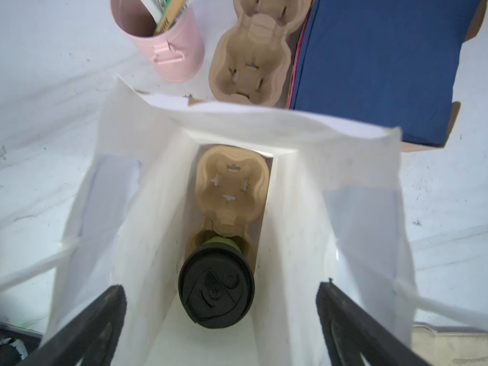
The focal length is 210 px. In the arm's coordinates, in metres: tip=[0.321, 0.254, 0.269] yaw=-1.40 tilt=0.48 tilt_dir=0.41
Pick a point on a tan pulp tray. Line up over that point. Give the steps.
Tan pulp tray: pixel (252, 57)
Where the gripper would land: (235, 211)
Gap right in the image ≈ 0.027 m
Gap up in the image ≈ 0.219 m
Image right, in the arm's axes = (cos(yaw), sin(yaw)) = (cos(-1.40), sin(-1.40)) = (0.170, -0.985)
Image up, in the arm's axes = (-sin(yaw), cos(yaw)) = (0.985, 0.170)
Move = gap right * image right + gap up * image up = 0.027 * (0.170, -0.985) + 0.219 * (0.985, 0.170) = (0.220, 0.011) m
Target = tip + move = (0.321, 0.254) + (0.220, 0.011) = (0.541, 0.265) m
Distance to move = sqrt(0.220^2 + 0.011^2) = 0.220 m
Lined up already (within 0.02 m)? 0.220 >= 0.02, so no
